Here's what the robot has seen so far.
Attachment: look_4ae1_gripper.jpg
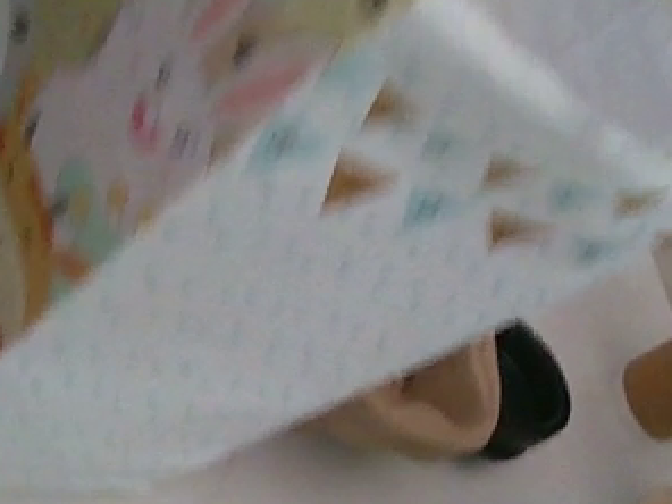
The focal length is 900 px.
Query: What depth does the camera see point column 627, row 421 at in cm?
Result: Around 65.6 cm.
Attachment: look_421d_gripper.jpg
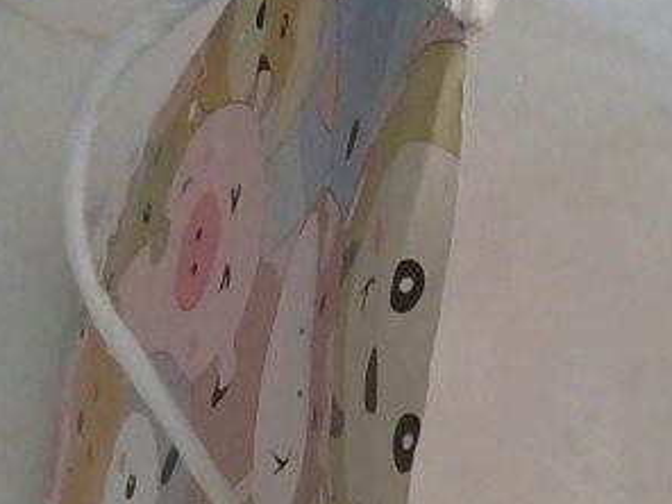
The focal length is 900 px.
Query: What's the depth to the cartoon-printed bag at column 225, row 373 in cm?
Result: Around 14.6 cm.
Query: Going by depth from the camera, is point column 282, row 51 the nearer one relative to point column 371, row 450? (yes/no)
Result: No.
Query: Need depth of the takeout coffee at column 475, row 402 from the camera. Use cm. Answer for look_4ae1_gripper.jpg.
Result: Around 43.6 cm.
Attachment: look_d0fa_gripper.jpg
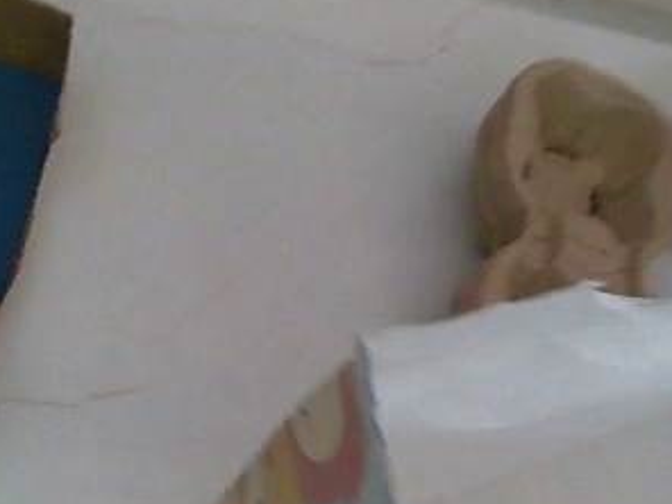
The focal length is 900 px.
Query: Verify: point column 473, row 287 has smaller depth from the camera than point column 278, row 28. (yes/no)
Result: Yes.
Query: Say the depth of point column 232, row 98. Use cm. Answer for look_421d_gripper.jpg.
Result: Around 16.9 cm.
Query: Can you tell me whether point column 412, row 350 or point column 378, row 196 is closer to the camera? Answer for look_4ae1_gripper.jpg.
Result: Point column 378, row 196.
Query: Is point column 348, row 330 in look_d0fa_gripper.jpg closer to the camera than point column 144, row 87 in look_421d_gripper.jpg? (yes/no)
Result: No.
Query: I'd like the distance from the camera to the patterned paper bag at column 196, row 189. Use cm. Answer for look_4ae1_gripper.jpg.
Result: Around 18.5 cm.
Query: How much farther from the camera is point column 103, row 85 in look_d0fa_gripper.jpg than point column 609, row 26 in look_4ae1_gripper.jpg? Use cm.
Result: 26.5 cm.
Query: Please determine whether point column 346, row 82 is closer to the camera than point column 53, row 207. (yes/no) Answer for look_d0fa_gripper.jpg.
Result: No.
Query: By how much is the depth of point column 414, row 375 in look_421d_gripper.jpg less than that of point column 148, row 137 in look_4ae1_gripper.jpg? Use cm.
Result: 10.6 cm.
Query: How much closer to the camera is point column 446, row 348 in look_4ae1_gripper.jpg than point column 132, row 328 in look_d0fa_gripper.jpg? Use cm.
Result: 16.0 cm.
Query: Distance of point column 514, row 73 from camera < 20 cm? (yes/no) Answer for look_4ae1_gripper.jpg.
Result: Yes.
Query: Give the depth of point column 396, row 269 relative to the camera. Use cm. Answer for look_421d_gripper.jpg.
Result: Around 8.8 cm.
